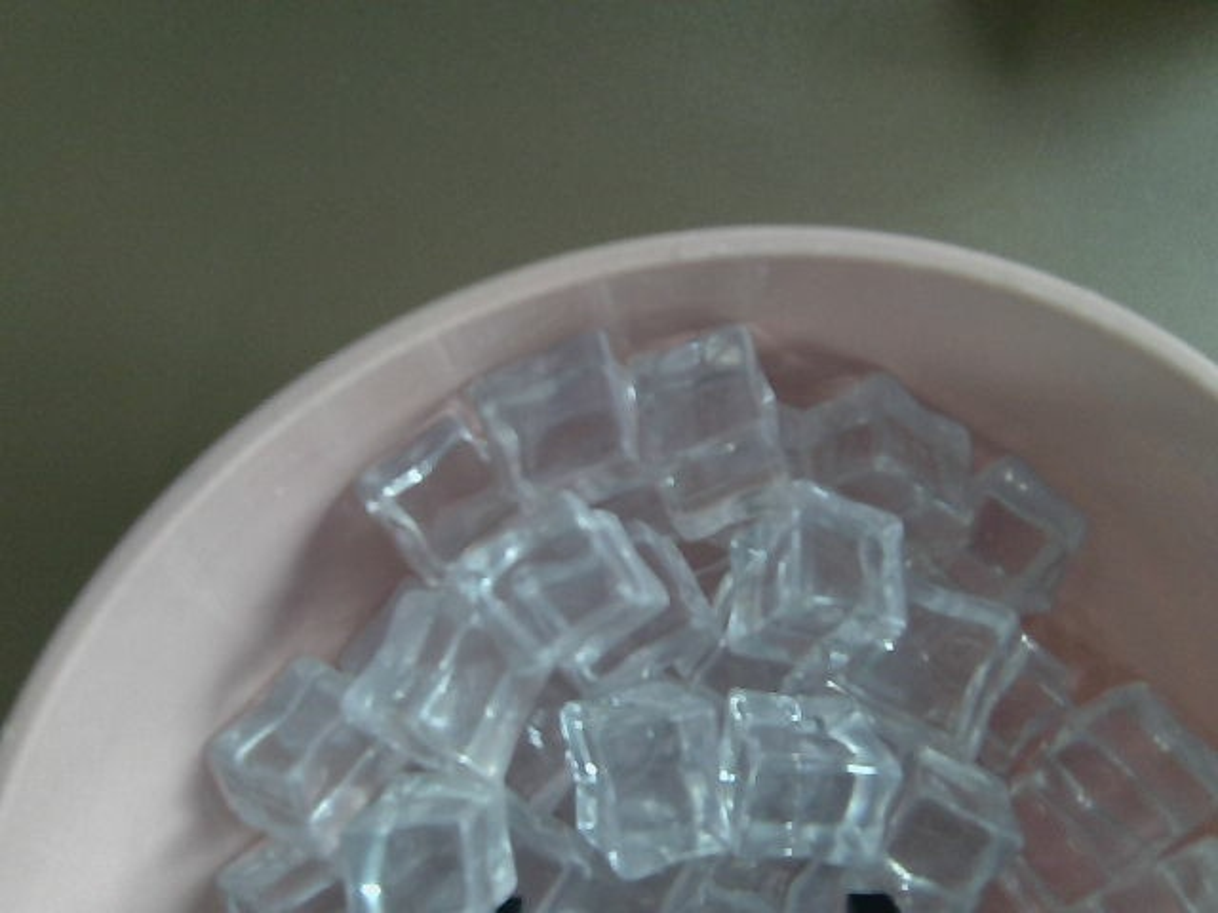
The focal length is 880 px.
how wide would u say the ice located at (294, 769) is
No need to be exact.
1 inch

